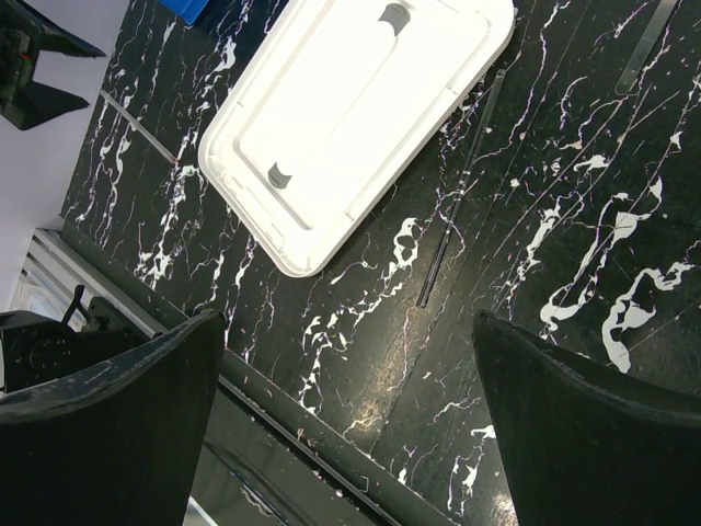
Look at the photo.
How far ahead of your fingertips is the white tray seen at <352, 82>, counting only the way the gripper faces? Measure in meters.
0.309
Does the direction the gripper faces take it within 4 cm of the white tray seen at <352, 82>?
No
